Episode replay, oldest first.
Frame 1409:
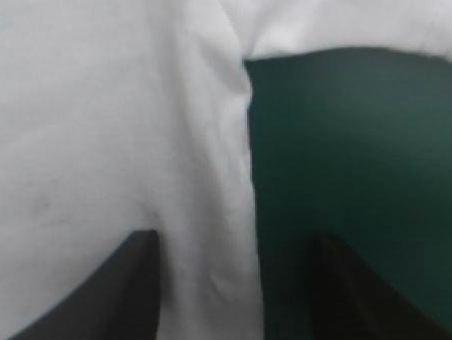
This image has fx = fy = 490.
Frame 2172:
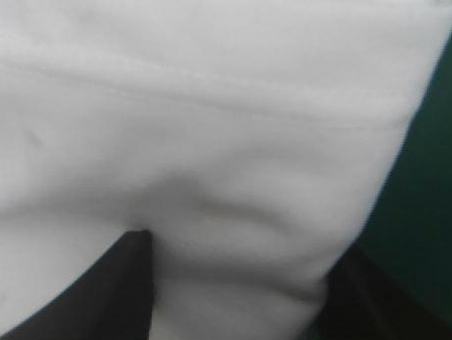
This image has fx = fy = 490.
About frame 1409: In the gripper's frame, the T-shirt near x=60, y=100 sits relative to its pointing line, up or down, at forty millimetres up.
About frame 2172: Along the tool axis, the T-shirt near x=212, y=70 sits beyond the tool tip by twelve millimetres.
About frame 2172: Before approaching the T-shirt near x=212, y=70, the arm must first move six millimetres left and forty-seven millimetres up.
